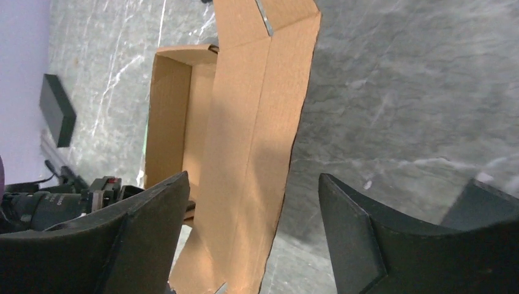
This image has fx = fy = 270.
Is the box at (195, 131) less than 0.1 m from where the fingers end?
no
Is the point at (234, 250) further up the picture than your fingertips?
no
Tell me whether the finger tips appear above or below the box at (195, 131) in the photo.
below
